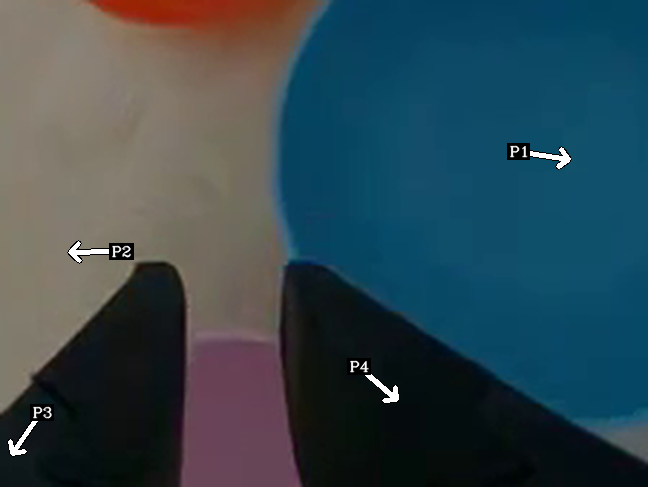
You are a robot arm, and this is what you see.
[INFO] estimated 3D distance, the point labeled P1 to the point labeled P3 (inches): 10.9
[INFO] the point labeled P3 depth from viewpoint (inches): 2.5
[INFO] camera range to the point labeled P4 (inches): 3.0
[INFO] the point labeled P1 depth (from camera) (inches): 12.5
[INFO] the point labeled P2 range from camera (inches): 14.7
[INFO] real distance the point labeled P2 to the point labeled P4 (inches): 12.4
